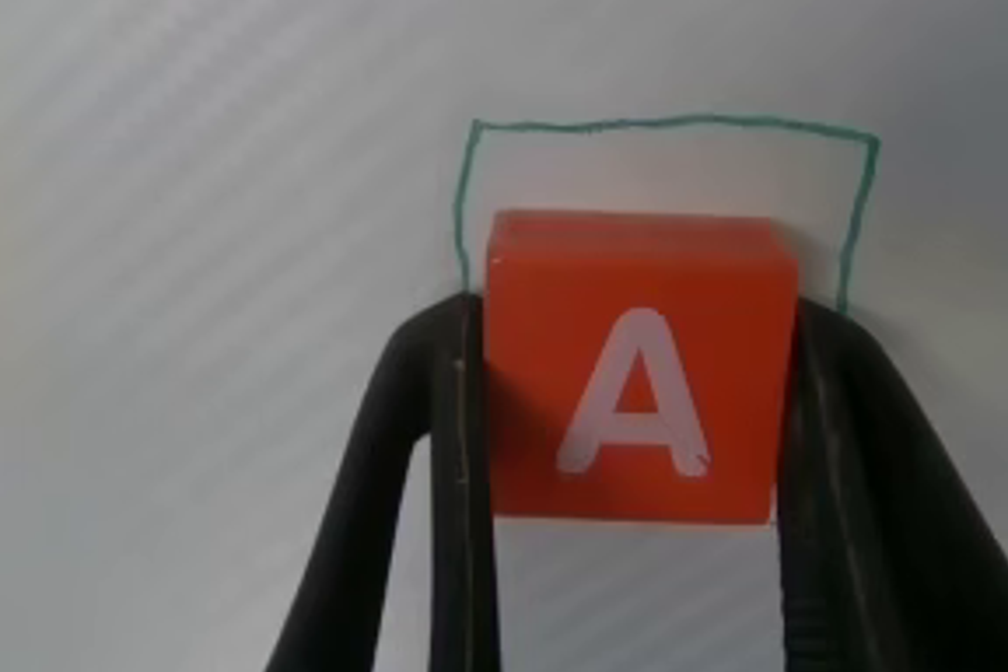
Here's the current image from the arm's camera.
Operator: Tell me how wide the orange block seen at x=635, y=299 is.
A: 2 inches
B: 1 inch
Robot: B
